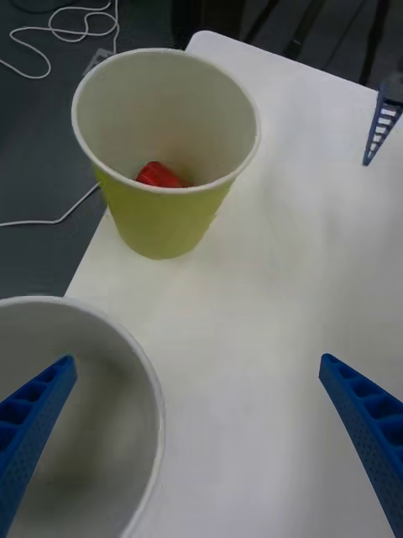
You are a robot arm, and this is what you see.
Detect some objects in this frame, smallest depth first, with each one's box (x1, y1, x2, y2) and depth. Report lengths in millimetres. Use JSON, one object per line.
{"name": "red object", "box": [135, 161, 192, 188], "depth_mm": 448}
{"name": "yellow-green paper cup", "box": [72, 49, 260, 259], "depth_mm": 468}

